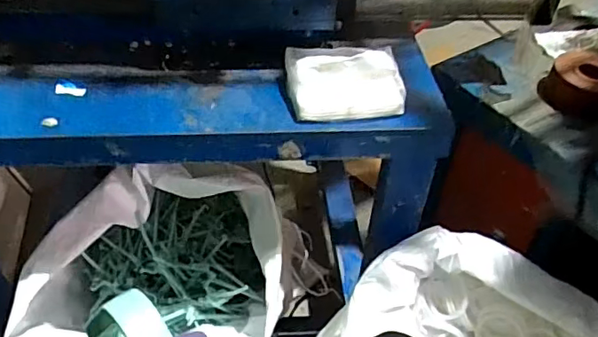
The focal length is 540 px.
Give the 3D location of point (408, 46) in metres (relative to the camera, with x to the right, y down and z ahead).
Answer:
(0.139, -0.155, 0.686)

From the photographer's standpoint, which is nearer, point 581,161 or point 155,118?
point 155,118

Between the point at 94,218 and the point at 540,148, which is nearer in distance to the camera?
the point at 540,148

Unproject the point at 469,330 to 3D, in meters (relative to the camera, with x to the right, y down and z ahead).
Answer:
(0.234, 0.222, 0.739)

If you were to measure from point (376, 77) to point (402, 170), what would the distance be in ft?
0.39

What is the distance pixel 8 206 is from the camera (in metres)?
1.25

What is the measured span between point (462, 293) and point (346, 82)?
350mm

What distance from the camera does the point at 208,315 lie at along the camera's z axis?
855mm

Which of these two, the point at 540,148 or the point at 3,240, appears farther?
the point at 3,240

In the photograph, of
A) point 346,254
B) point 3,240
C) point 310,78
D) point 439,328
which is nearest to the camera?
point 310,78

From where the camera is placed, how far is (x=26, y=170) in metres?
1.34

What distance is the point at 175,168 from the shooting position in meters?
0.82

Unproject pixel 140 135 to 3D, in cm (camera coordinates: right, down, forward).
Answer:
(-16.7, -3.5, 56.9)

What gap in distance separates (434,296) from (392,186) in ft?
0.63

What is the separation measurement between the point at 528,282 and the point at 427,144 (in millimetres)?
234

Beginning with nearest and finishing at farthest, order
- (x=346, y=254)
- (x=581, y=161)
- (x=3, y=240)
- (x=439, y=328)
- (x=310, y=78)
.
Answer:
(x=310, y=78) < (x=581, y=161) < (x=439, y=328) < (x=346, y=254) < (x=3, y=240)

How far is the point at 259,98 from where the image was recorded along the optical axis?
60.8 cm

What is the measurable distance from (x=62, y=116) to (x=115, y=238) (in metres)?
0.45

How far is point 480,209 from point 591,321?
0.28m

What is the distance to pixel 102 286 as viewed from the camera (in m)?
0.88

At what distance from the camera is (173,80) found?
62.5 centimetres

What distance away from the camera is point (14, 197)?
1.25 meters

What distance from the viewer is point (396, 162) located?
2.065 ft
